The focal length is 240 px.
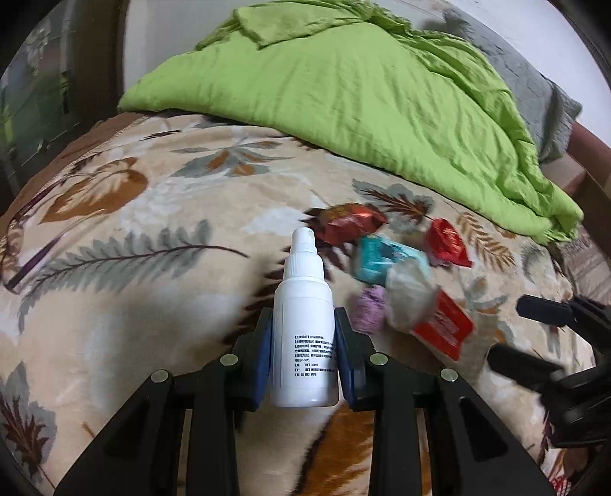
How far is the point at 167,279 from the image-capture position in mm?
157

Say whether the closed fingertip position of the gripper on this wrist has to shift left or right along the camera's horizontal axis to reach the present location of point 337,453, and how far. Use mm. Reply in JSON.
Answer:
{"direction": "right", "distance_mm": 20}

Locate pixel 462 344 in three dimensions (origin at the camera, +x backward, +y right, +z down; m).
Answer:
(-0.145, 0.126, 0.072)

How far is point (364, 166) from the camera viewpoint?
0.381 meters

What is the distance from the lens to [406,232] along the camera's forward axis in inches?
10.77

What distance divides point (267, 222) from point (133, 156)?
23.4 centimetres

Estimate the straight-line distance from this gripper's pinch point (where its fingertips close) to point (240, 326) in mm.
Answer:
50

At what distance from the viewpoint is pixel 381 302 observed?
0.174 metres

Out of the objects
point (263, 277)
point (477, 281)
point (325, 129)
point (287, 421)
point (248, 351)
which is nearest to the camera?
point (248, 351)

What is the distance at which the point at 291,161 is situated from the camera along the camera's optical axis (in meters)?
0.322

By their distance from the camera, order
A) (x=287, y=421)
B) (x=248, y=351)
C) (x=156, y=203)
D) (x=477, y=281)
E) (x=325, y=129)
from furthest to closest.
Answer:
(x=325, y=129)
(x=477, y=281)
(x=156, y=203)
(x=287, y=421)
(x=248, y=351)

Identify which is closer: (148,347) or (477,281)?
(148,347)

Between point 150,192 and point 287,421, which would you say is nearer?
point 287,421

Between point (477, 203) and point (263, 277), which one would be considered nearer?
point (263, 277)

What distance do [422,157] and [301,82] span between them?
0.263 m

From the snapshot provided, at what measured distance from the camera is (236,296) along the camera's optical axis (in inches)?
6.45

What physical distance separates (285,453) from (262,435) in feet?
0.058

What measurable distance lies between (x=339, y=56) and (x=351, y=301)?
1.490ft

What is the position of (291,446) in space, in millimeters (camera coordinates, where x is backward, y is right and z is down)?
(-103, -7, 112)

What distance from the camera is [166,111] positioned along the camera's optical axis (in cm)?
36.5

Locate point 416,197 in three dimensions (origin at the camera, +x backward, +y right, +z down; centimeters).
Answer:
(-35.0, 18.6, -9.4)

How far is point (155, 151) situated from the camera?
0.269 metres

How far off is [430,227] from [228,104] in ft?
1.244

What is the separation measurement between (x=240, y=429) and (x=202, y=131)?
388 mm

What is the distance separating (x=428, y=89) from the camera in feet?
1.258

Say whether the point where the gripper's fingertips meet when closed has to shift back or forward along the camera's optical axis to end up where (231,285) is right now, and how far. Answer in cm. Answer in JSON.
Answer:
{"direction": "forward", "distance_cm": 3.7}

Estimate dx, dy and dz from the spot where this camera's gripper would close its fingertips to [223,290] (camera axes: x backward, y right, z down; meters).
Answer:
(-0.033, -0.059, -0.008)
